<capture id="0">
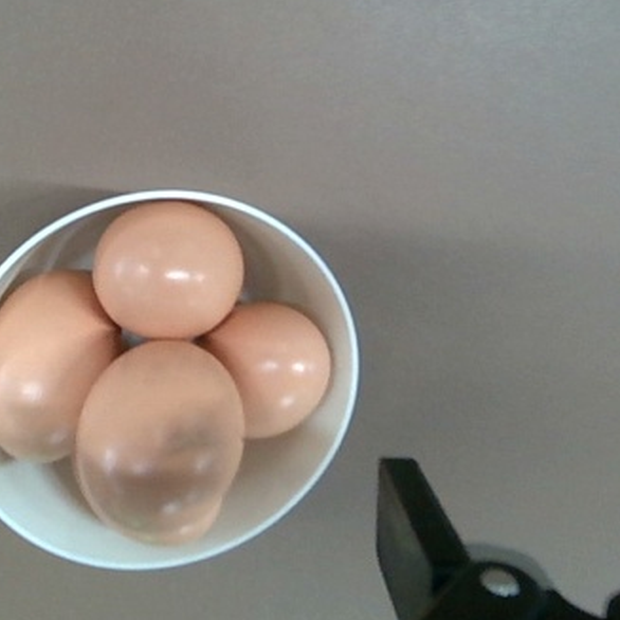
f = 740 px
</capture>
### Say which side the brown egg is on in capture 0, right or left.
Left

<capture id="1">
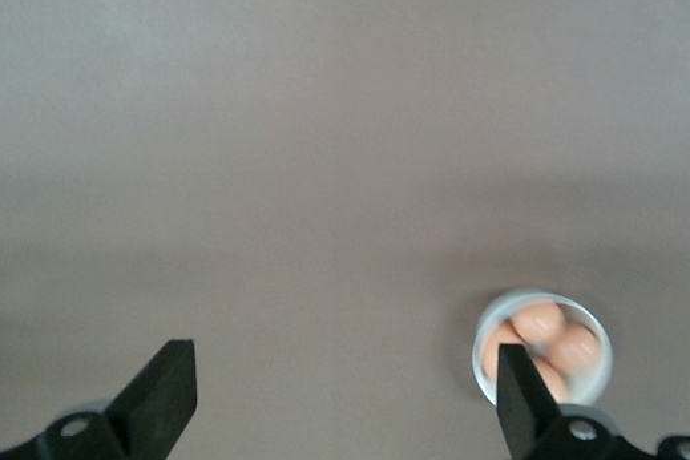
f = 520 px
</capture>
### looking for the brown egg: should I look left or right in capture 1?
Right

